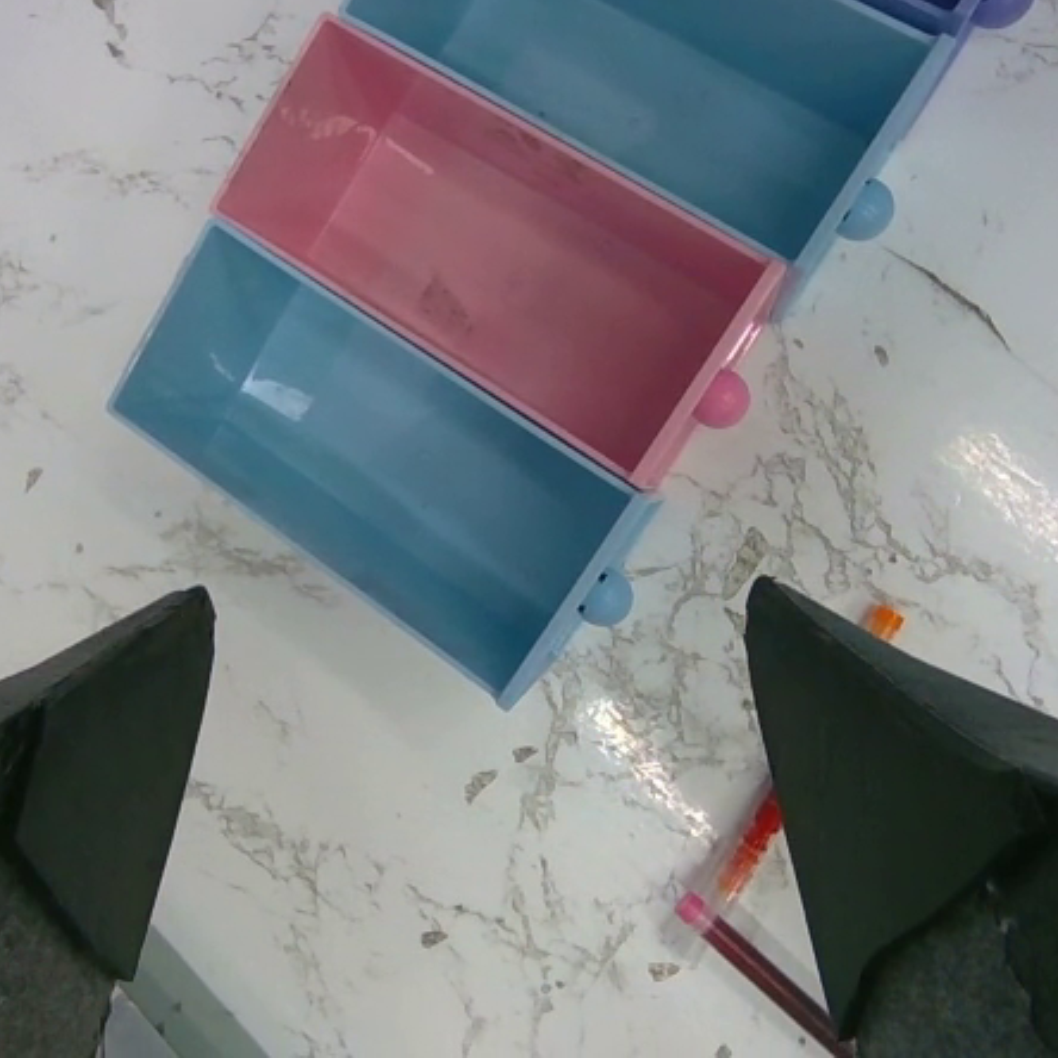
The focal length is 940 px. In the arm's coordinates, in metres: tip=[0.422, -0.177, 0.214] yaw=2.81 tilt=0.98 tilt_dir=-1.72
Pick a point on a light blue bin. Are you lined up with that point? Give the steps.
Light blue bin: at (484, 534)
Going straight down, the gripper lands at: (592, 587)
Offset right in the picture ≈ -0.051 m
Offset up in the picture ≈ 0.018 m
Picture right, in the arm's axes = (cos(yaw), sin(yaw)) = (cos(2.81), sin(2.81)) = (-0.946, 0.326)
Picture up, in the arm's axes = (-sin(yaw), cos(yaw)) = (-0.326, -0.946)
Move = offset right · picture right + offset up · picture up = -0.051 · (-0.946, 0.326) + 0.018 · (-0.326, -0.946) = (0.042, -0.034) m
Target = tip + move = (0.422, -0.177) + (0.042, -0.034) = (0.464, -0.211) m
Distance to move = √(0.042² + (-0.034)²) = 0.054 m
Lined up (within 0.02 m)? 0.054 ≥ 0.02, so no
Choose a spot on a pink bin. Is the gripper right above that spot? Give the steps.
Pink bin: at (580, 296)
Going straight down, the gripper lands at: (592, 587)
Offset right in the picture ≈ -0.013 m
Offset up in the picture ≈ 0.105 m
Picture right, in the arm's axes = (cos(yaw), sin(yaw)) = (cos(2.81), sin(2.81)) = (-0.946, 0.326)
Picture up, in the arm's axes = (-sin(yaw), cos(yaw)) = (-0.326, -0.946)
Move = offset right · picture right + offset up · picture up = -0.013 · (-0.946, 0.326) + 0.105 · (-0.326, -0.946) = (-0.022, -0.104) m
Target = tip + move = (0.422, -0.177) + (-0.022, -0.104) = (0.400, -0.281) m
Distance to move = √((-0.022)² + (-0.104)²) = 0.106 m
Lined up (within 0.02 m)? 0.106 ≥ 0.02, so no
